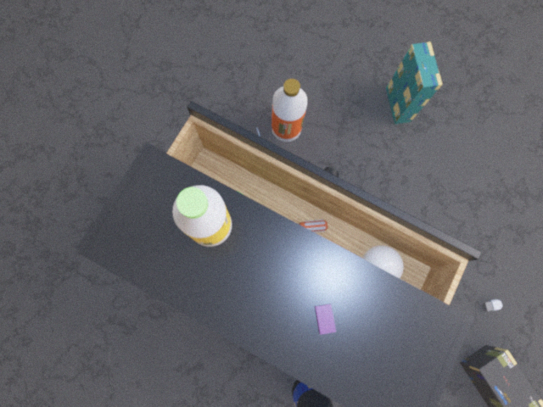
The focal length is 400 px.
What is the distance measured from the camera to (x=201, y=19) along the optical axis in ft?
3.173

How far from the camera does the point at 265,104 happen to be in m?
0.922

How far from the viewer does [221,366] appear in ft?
2.618

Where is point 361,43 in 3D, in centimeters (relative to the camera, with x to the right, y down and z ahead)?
(21.2, -38.0, 96.0)

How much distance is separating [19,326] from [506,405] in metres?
0.933

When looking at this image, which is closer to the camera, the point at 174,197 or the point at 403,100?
the point at 174,197

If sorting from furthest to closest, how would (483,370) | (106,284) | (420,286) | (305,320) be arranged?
(106,284) → (483,370) → (420,286) → (305,320)

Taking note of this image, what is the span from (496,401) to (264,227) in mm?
565

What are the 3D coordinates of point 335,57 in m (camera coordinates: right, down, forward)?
(0.151, -0.344, 0.951)

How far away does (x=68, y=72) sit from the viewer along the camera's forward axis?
931 millimetres

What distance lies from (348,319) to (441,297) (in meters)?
0.158

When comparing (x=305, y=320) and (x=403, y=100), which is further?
(x=403, y=100)

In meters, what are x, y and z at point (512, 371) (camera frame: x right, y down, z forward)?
(0.437, 0.305, 0.733)

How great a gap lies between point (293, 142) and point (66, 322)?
1.971 ft

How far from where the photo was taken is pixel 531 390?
2.385ft

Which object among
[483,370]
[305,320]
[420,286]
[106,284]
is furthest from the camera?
[106,284]

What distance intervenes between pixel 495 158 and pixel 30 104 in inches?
41.28

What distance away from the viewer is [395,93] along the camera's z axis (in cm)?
88.2

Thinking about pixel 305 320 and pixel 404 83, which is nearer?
pixel 305 320

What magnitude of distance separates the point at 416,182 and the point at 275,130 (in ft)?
1.080

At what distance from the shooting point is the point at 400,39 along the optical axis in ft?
3.165

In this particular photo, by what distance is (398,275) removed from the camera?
0.624m

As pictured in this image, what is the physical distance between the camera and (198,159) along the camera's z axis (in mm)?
719
